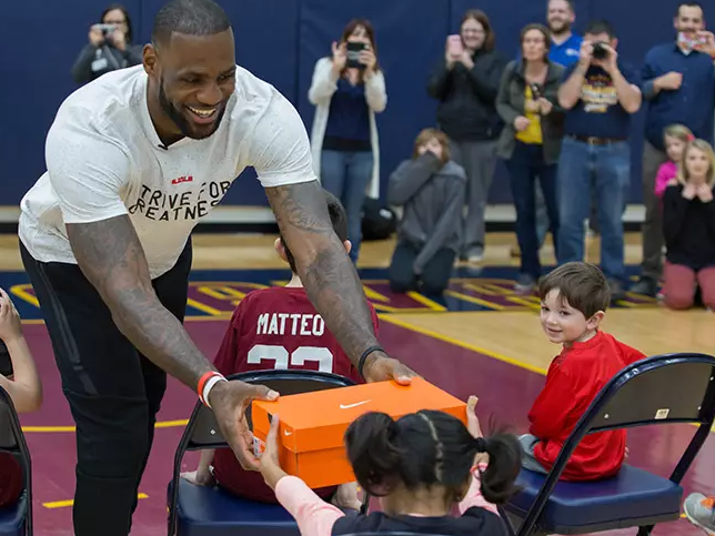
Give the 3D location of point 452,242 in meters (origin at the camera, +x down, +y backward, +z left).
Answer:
(-0.18, -9.94, -0.67)

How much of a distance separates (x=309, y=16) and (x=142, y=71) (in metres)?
10.0

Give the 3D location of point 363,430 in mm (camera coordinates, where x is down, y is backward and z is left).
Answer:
(304, -2616, -11)

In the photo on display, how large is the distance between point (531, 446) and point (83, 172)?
1.71 m

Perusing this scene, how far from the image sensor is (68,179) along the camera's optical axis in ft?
10.4

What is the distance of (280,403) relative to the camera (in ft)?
9.48

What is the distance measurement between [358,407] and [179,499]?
1.04 metres

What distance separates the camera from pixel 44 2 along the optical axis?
495 inches

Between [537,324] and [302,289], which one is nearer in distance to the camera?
[302,289]

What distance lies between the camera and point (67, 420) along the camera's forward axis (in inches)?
248

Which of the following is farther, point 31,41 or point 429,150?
point 31,41

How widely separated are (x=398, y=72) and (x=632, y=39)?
257cm

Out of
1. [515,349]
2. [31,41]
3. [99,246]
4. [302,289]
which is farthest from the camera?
[31,41]

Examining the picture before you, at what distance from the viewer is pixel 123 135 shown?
10.9ft

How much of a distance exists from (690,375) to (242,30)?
977 cm

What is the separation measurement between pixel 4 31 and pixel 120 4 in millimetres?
1583

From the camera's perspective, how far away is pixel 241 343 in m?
4.07

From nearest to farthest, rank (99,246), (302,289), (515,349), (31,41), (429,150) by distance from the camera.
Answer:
(99,246) < (302,289) < (515,349) < (429,150) < (31,41)

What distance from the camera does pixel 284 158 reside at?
351cm

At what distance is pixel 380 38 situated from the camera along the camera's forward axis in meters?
13.5

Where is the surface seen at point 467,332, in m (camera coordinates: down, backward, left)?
(0.40, -8.73, -0.69)

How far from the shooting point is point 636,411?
3.81m

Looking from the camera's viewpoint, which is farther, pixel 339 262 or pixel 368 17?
pixel 368 17
